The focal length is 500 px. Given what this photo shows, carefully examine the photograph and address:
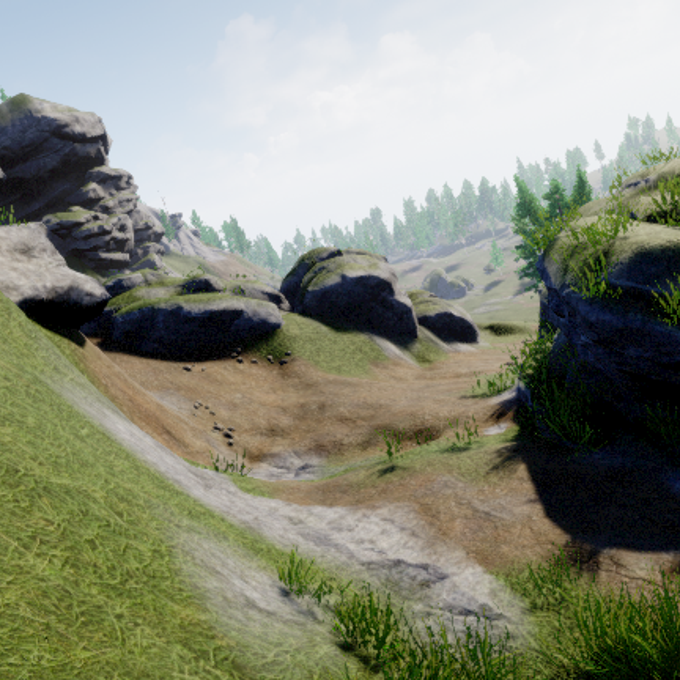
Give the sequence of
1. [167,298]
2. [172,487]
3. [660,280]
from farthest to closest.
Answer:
1. [167,298]
2. [660,280]
3. [172,487]

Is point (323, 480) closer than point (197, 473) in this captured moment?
No

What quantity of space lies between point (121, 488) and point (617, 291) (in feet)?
24.1

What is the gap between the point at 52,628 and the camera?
305 cm

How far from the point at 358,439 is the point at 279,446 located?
2255 millimetres

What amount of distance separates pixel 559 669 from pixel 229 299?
678 inches

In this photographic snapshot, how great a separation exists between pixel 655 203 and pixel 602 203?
7.70 m

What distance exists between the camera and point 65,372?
8306mm

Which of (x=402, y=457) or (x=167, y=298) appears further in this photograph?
(x=167, y=298)

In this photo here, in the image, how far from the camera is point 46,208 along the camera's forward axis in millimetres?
59024

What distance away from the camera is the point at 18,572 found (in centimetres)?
327

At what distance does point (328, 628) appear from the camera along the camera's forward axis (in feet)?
18.0

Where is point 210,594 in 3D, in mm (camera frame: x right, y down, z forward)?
(-1208, 2324, 4707)

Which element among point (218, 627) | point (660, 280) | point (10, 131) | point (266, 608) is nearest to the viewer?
point (218, 627)

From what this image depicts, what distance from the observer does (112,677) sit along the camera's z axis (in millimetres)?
3030

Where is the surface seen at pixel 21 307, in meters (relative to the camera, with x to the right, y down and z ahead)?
(-6.40, -0.65, 9.72)

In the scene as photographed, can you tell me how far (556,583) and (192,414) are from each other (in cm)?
1115

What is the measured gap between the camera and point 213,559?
5.40m

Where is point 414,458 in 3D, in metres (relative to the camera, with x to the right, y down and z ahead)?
(1.43, 2.31, 10.14)

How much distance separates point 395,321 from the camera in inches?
998

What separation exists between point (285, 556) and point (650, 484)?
16.8ft

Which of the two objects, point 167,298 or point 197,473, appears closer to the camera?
point 197,473

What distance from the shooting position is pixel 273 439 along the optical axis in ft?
48.1
